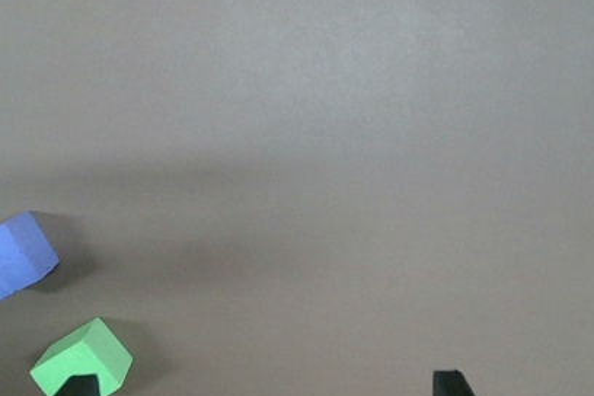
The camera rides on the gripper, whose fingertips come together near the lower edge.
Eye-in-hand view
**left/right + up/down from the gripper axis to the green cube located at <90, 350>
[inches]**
left 7.3 in, down 5.6 in

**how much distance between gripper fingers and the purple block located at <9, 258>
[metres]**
approx. 0.424 m

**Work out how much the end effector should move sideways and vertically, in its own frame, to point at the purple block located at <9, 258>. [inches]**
left 9.9 in, down 2.2 in

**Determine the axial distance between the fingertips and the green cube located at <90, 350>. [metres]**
approx. 0.342 m

